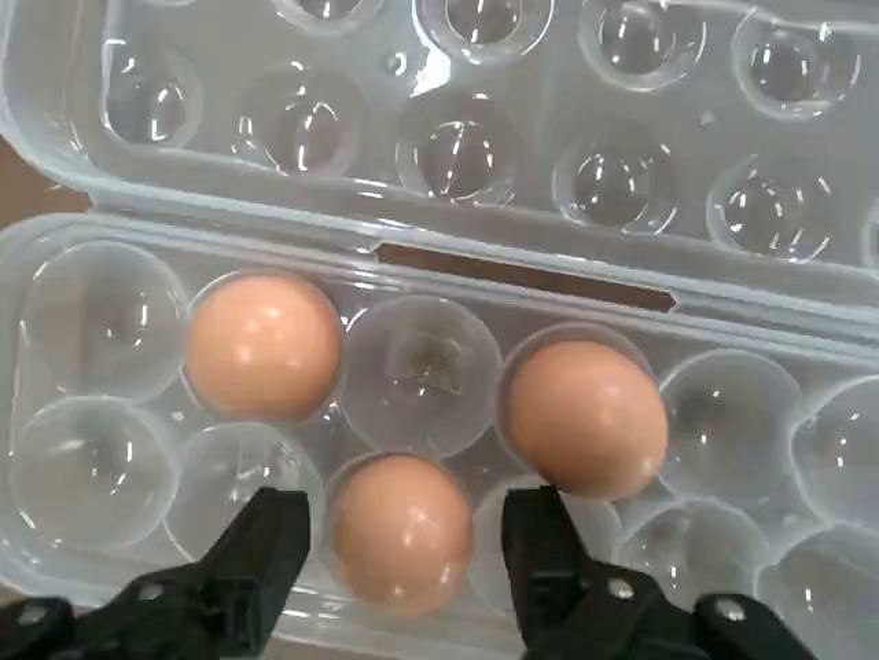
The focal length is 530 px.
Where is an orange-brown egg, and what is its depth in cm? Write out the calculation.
Pixel: (584, 411)
Opposite edges: (518, 367), (657, 471)
Apparent size = √((657 − 518)² + (471 − 367)²) = 174 px
Real size ≈ 4.6 cm
Distance = focal length × real size / apparent size = 530 × 4.6 / 174 = 14.0 cm
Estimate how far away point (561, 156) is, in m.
0.160
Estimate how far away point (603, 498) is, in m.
0.143
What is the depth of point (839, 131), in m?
0.160
